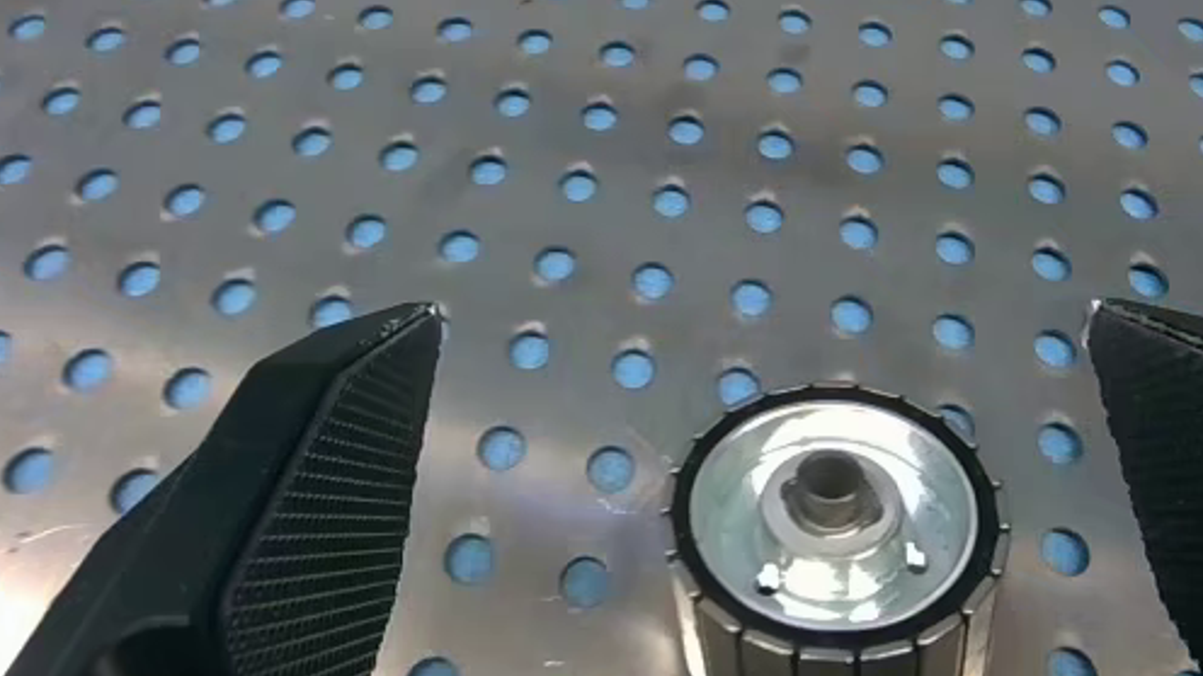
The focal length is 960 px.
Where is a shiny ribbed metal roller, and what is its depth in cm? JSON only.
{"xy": [840, 526], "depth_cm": 11.4}
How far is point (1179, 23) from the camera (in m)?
0.21
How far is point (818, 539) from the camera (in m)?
0.11
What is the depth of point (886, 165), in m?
0.18
